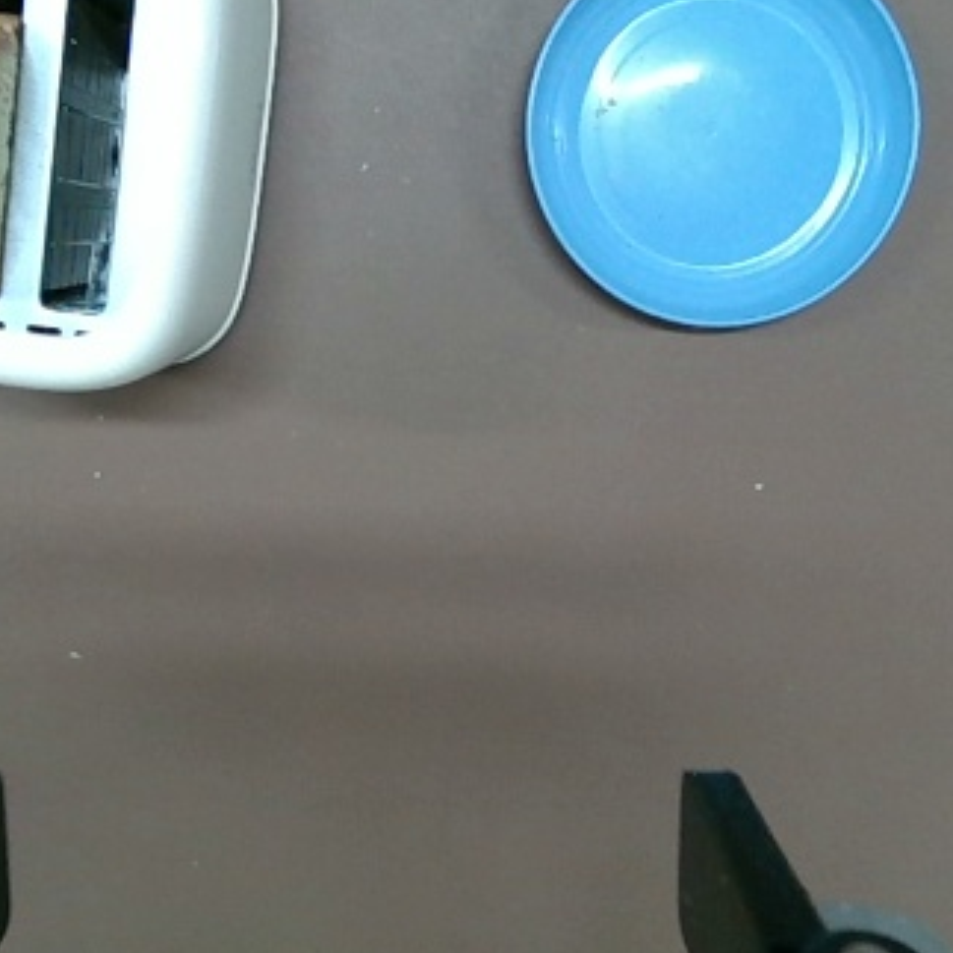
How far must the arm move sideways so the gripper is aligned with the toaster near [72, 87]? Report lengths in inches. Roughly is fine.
left: 5in
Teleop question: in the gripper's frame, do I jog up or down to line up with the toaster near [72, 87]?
up
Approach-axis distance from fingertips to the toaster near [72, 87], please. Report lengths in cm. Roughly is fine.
30cm
